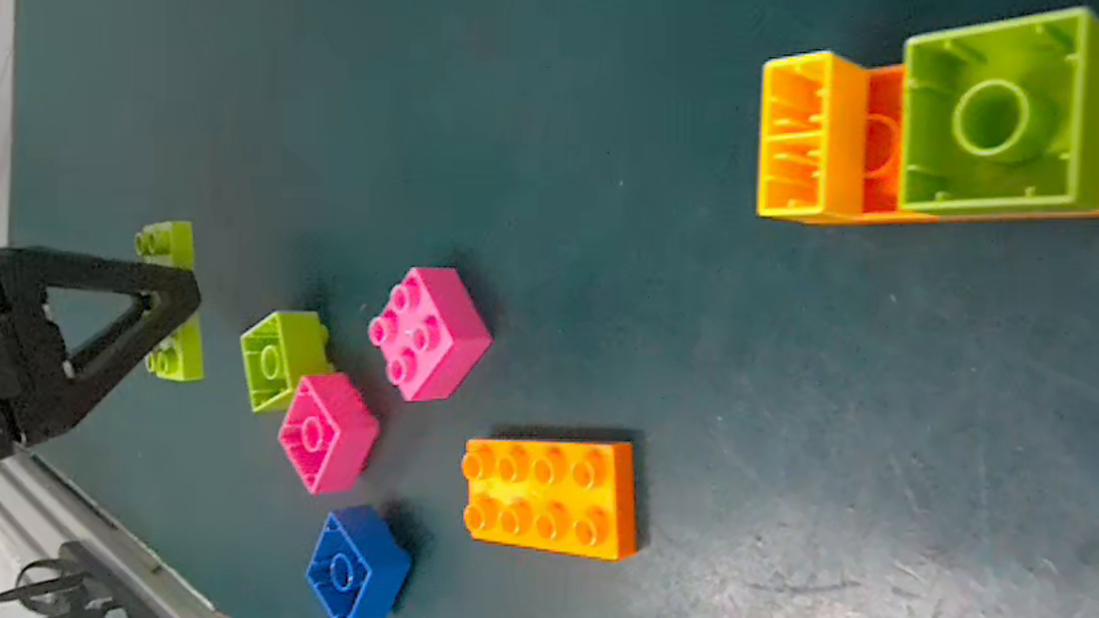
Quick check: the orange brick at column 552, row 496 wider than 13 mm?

Yes

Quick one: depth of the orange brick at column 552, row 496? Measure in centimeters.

It's roughly 28.0 cm from the lens.

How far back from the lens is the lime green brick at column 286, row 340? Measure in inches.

The lime green brick at column 286, row 340 sits about 14.5 in away.

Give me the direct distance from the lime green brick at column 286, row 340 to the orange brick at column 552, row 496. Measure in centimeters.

Estimated: 14.6 cm.

